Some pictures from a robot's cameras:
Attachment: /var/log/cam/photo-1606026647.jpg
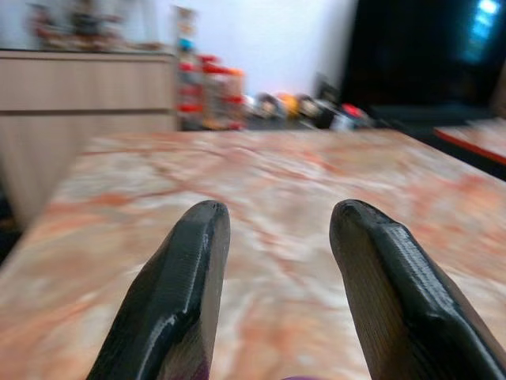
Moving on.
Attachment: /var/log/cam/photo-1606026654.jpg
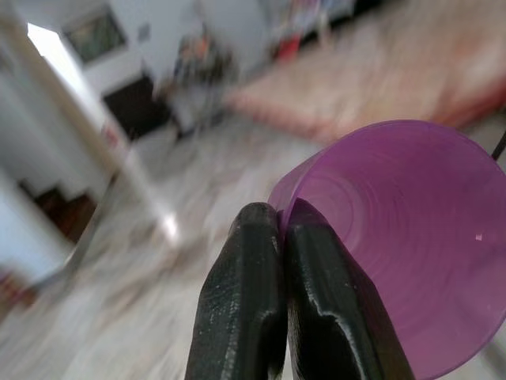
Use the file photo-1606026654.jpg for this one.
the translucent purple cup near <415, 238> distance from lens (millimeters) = 127
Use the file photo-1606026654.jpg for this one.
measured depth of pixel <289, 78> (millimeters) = 892
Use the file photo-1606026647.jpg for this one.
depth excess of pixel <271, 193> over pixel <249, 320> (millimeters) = 248
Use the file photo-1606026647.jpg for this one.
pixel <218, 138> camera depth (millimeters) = 883
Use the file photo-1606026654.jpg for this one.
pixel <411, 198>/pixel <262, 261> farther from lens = pixel <411, 198>
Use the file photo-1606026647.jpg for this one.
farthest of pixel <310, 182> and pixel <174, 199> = pixel <310, 182>
